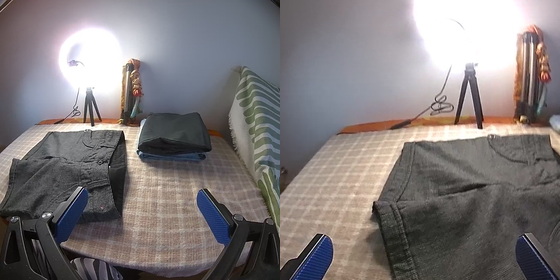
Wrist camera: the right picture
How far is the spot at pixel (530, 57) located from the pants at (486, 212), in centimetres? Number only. 50.3
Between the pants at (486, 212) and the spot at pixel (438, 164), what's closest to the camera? pants at (486, 212)
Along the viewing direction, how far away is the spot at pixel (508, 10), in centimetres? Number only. 54.3
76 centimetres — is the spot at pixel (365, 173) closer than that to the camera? yes
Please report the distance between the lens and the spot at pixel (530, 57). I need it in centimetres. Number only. 56.1
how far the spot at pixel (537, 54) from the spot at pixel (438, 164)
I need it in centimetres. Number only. 44.9
